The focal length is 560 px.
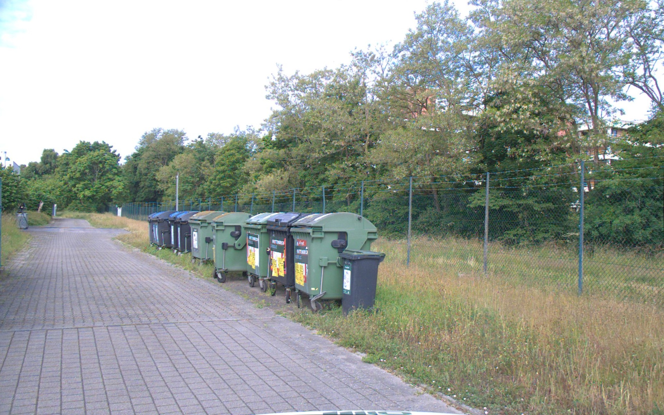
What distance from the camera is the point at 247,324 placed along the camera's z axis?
730 centimetres

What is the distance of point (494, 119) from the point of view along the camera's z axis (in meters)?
26.1

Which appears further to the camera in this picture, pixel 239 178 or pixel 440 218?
pixel 239 178

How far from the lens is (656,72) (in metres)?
24.6

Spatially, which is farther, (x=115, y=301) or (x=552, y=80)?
(x=552, y=80)

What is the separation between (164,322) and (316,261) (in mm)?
2199

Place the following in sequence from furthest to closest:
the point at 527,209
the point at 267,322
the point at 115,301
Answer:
the point at 527,209 > the point at 115,301 > the point at 267,322

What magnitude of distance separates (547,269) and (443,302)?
823 cm

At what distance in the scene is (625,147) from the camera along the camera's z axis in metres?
24.4

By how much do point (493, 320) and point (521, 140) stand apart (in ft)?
67.2

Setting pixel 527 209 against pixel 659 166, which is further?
pixel 527 209

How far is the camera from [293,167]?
59.5 m

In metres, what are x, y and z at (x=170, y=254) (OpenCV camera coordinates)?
(-5.45, 1.57, 18.23)

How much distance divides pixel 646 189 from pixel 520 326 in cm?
1856

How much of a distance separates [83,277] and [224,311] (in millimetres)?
4928

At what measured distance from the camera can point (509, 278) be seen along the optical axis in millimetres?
12362

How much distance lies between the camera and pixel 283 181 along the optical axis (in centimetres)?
5200

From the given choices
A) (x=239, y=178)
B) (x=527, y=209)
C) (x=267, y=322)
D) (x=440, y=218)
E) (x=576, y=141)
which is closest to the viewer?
(x=267, y=322)

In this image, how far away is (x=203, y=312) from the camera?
802 centimetres

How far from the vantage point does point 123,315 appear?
7528 mm

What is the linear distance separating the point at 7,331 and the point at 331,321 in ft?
12.4

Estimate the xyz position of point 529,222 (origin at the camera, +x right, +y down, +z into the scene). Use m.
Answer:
(10.70, 1.00, 31.02)

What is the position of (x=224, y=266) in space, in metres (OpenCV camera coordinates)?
(-2.37, 1.25, 11.74)
